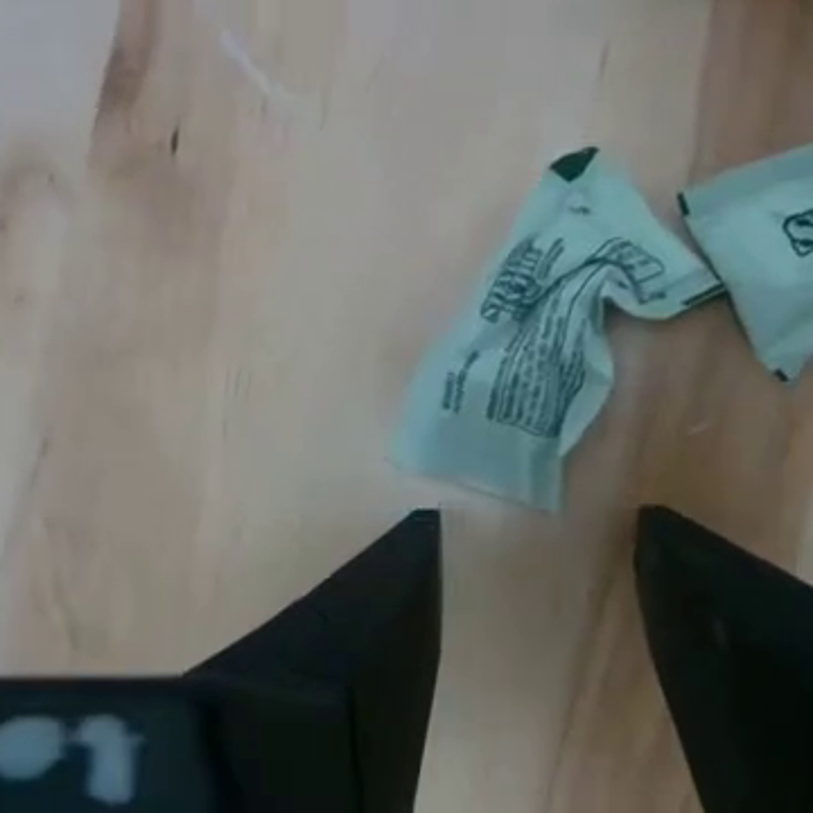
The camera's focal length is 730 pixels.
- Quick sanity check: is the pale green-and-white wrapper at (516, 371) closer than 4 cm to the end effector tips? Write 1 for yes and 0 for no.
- 1
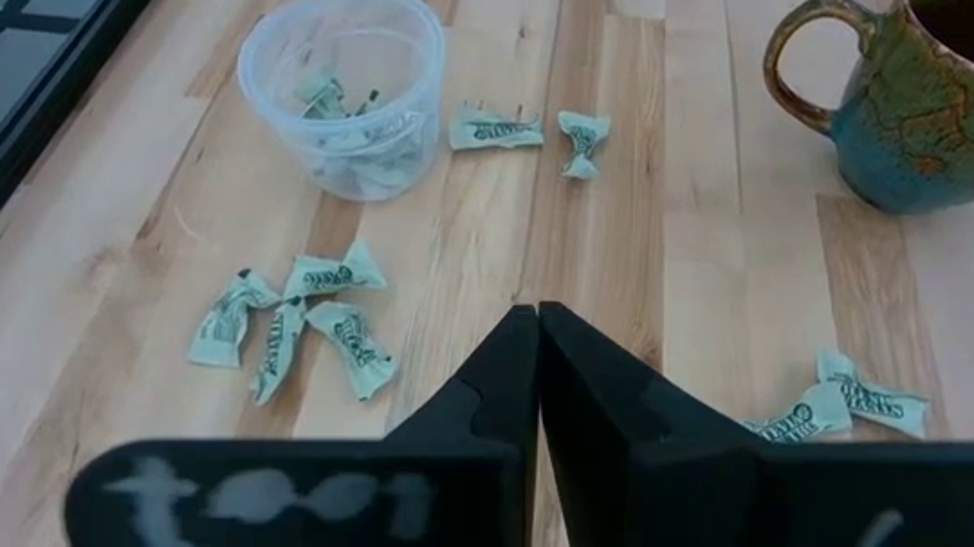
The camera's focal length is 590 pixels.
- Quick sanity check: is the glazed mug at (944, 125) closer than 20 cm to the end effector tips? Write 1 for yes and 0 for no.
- 0
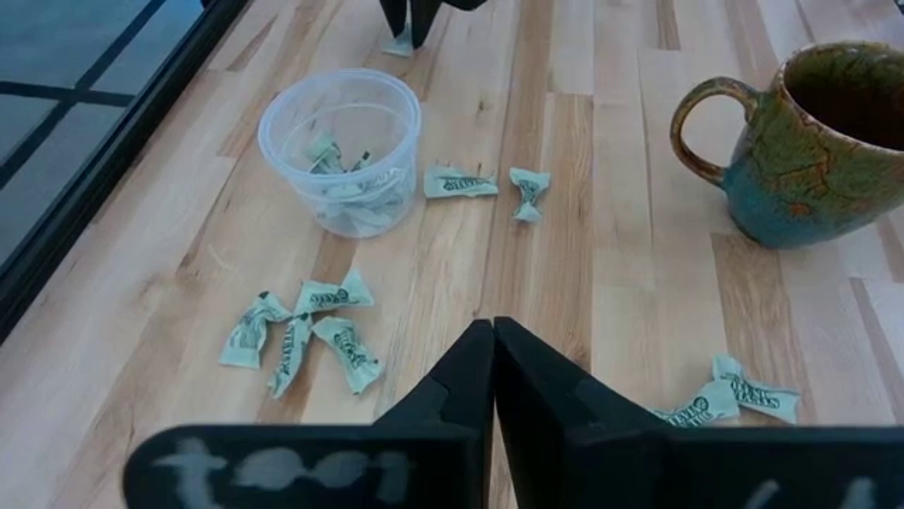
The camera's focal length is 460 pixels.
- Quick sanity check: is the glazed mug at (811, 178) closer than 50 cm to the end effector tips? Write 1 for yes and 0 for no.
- 1
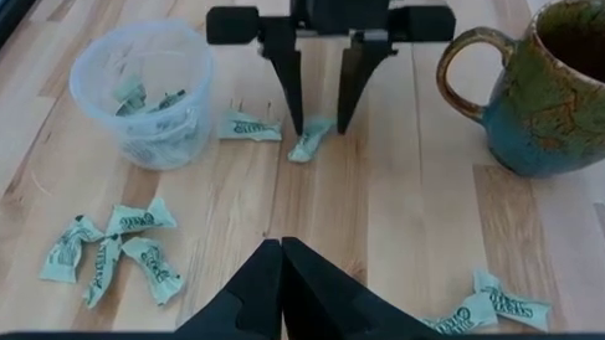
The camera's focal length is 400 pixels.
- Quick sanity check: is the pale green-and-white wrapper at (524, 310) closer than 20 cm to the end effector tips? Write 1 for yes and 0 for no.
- 0
